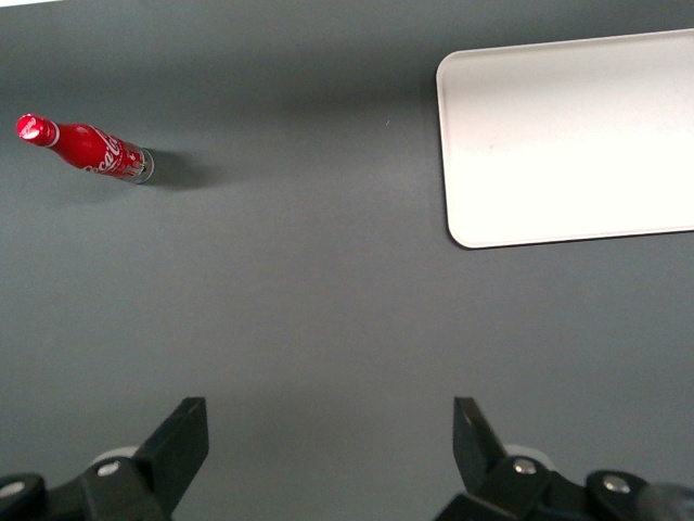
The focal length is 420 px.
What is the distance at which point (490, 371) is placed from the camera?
570 mm

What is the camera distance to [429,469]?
0.576m

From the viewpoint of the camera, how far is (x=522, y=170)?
0.563 metres

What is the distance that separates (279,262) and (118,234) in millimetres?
231

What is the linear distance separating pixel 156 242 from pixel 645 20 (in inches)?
28.74

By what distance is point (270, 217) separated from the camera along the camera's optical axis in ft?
1.892

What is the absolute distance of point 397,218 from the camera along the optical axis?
0.571 metres

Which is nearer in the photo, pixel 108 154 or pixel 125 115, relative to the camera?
pixel 108 154

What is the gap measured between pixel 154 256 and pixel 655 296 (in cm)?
69.1

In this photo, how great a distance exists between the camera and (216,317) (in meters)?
0.581

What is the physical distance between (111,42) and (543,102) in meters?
0.603

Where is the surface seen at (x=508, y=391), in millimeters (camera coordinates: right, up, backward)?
(214, -178, -570)

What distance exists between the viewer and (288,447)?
582 millimetres

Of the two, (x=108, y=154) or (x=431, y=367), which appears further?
(x=431, y=367)

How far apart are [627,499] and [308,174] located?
53.1 centimetres

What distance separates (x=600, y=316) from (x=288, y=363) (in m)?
0.430

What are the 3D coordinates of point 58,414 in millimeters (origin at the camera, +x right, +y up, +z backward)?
(-420, -219, -591)

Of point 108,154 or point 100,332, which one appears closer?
point 108,154

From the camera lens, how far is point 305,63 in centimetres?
57.1

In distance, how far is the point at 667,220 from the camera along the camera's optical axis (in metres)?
0.557

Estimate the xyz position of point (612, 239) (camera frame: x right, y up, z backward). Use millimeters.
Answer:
(353, 30, -562)
